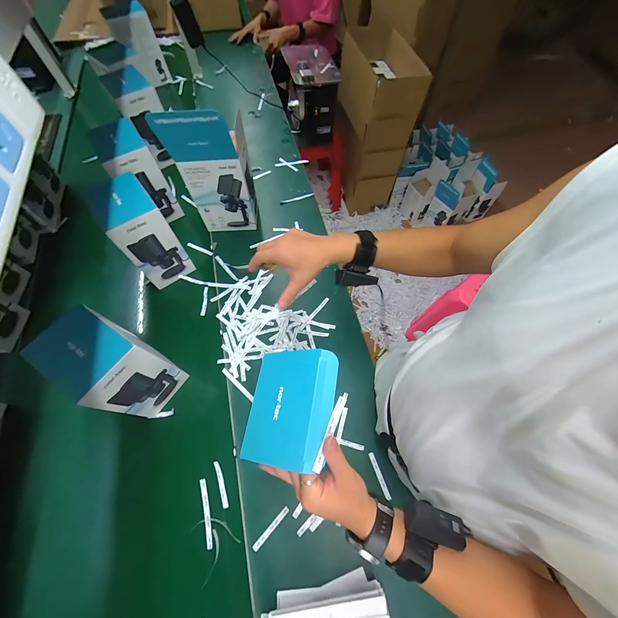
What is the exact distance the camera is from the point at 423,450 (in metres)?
0.37

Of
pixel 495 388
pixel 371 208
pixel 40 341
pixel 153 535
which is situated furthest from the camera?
pixel 371 208

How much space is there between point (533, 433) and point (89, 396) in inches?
22.59

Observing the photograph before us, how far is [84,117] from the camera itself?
4.032ft

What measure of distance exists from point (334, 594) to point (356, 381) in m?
0.37

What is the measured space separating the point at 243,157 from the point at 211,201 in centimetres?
14.5

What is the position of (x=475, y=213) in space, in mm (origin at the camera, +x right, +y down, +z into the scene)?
(1011, -580, 1670)

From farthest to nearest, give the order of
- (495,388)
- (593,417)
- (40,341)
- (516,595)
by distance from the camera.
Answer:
(40,341), (516,595), (495,388), (593,417)

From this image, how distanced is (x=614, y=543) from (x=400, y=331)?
1.30 m

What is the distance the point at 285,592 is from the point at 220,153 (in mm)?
872

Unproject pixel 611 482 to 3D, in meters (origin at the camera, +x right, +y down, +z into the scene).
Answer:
(0.208, 0.119, 0.188)

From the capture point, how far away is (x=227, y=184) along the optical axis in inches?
27.61

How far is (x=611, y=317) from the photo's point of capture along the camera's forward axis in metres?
0.20

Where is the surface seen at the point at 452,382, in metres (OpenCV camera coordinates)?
(0.171, 0.087, 0.328)

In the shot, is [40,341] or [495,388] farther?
[40,341]

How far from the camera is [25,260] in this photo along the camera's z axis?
78.2 centimetres

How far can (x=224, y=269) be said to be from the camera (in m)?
0.79

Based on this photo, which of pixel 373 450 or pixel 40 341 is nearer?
pixel 40 341

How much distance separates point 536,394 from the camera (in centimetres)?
23.1

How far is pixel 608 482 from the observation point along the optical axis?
0.623ft

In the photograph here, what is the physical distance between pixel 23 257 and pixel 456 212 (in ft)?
6.28

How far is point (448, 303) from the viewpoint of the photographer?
1.05 m

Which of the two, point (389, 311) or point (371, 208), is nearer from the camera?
point (389, 311)
